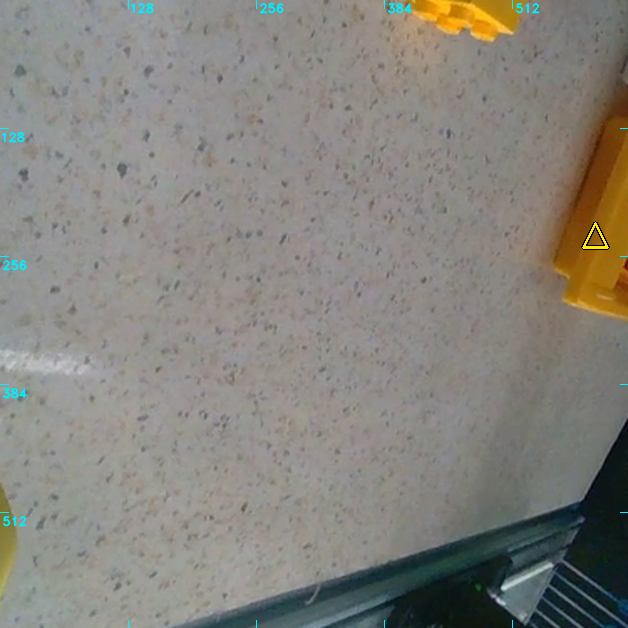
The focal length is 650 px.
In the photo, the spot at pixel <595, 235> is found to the right of the gripper.
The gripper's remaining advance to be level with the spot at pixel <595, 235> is 11 in.
